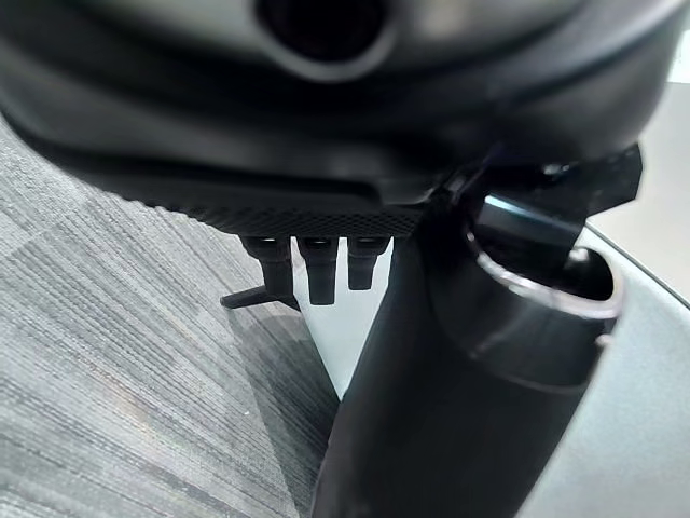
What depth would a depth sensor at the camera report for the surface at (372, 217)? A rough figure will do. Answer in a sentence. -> Judging by eye, the surface at (372, 217) is 3 inches from the camera.
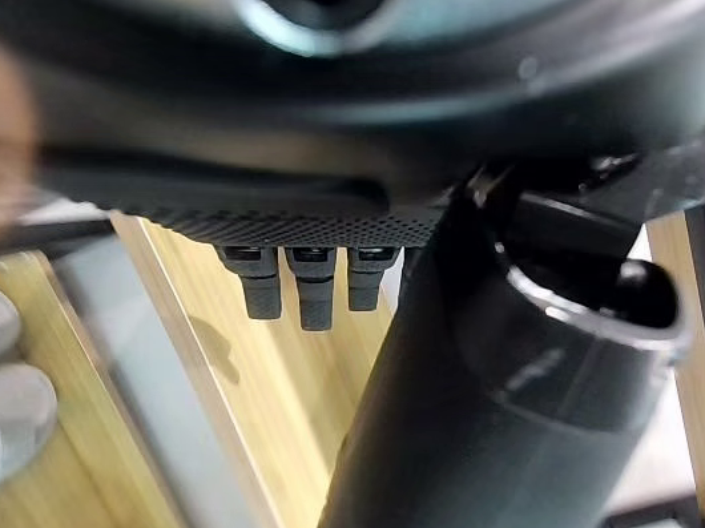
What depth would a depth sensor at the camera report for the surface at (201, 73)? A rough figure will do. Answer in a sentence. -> Judging by eye, the surface at (201, 73) is 2 inches from the camera.
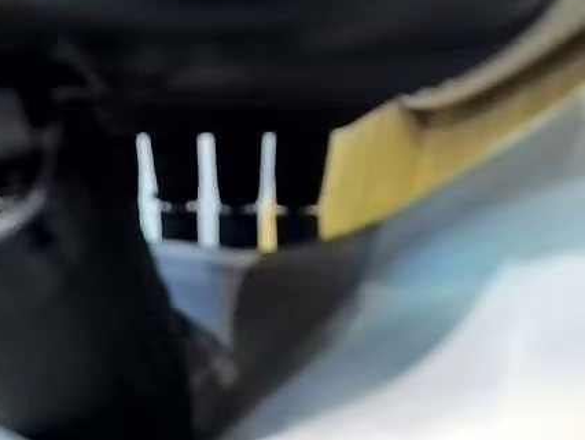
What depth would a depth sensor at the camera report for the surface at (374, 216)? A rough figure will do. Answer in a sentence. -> Judging by eye, the surface at (374, 216) is 9 inches from the camera.
